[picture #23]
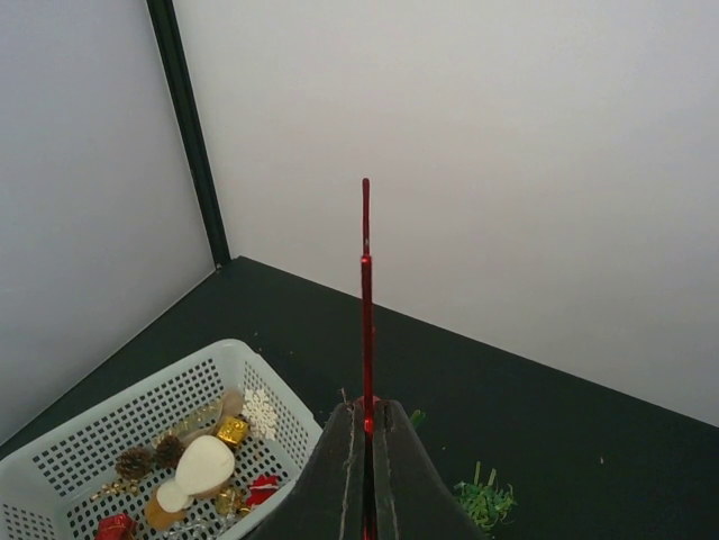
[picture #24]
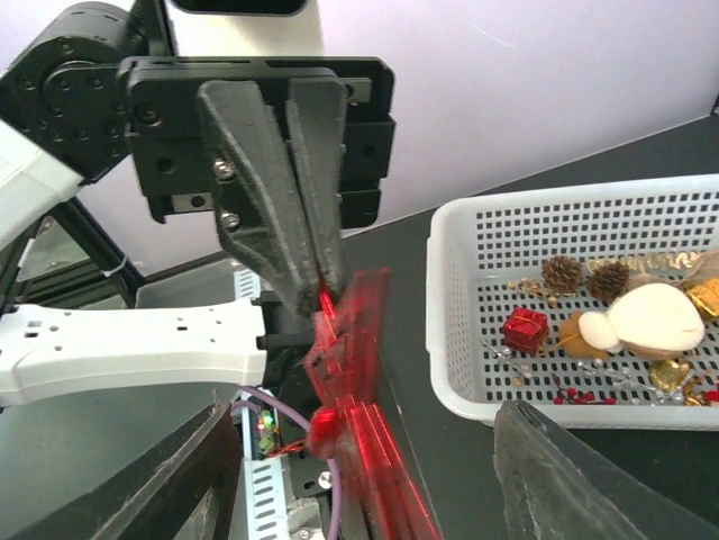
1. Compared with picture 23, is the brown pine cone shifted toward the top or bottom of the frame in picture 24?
top
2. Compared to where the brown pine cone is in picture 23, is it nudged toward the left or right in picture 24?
right
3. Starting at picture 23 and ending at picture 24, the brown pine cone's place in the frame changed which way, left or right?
right
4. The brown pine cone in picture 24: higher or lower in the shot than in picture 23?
higher
